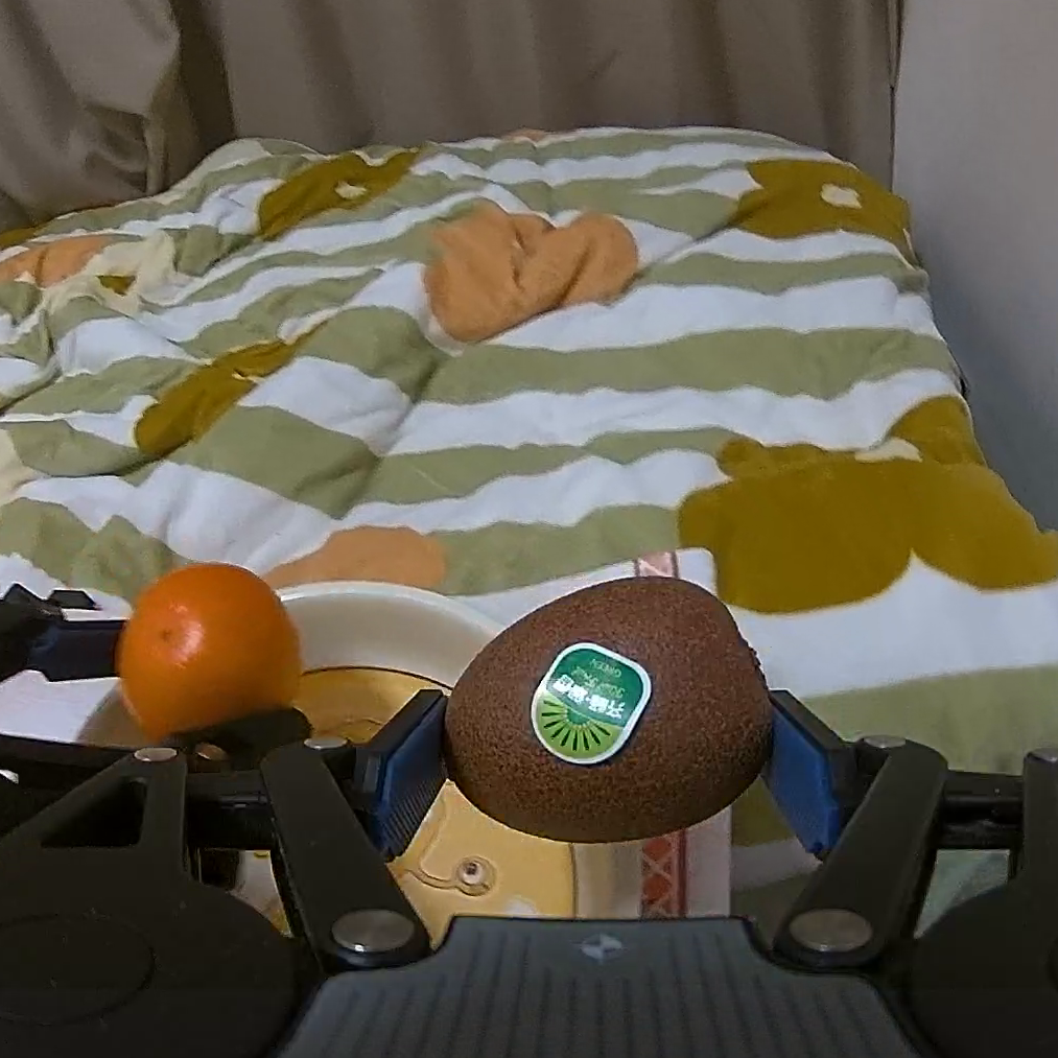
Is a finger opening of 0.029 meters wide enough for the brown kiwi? Nope
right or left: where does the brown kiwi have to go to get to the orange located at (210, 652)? Left
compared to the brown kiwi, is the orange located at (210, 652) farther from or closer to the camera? Farther
